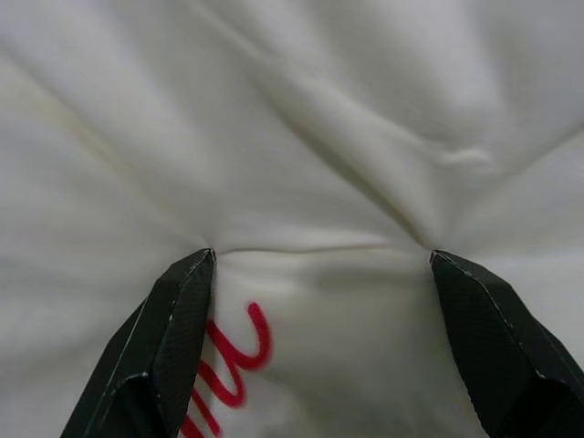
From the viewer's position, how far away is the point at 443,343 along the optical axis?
10.1 cm

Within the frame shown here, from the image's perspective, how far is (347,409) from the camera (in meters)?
0.104

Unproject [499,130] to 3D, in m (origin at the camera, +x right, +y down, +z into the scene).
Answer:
(0.048, -0.019, 0.087)

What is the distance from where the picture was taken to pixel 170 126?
0.088 meters

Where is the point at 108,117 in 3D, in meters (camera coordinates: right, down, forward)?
(-0.045, -0.022, 0.088)

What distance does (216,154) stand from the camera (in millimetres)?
91

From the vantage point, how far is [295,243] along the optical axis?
0.106m

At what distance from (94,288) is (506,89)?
0.369 feet

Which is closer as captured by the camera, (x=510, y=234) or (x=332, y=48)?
(x=332, y=48)

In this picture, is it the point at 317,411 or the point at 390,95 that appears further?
the point at 317,411

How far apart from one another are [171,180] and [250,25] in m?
0.042

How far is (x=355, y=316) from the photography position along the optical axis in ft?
0.337

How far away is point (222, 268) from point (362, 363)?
0.156 feet

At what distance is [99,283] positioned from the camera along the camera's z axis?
0.099m

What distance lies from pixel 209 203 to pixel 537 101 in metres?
0.083

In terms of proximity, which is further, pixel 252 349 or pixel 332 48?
pixel 252 349

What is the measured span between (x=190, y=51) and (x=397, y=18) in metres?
0.044

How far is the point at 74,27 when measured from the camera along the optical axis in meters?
0.081

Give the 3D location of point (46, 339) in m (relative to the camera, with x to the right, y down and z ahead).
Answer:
(-0.067, 0.035, 0.098)

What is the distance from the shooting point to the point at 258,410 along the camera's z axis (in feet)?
0.358
